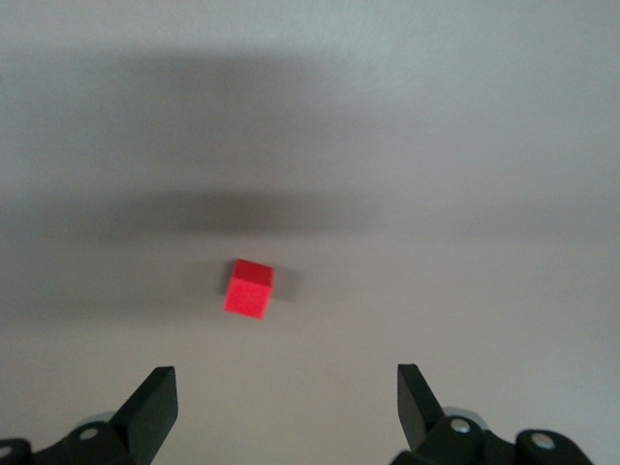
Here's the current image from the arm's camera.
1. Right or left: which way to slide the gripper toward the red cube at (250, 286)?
I'm going with left.
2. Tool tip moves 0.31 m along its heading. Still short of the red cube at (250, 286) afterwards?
nope
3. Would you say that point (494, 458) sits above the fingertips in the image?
Nope.
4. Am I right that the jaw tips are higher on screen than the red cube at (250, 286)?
Nope.
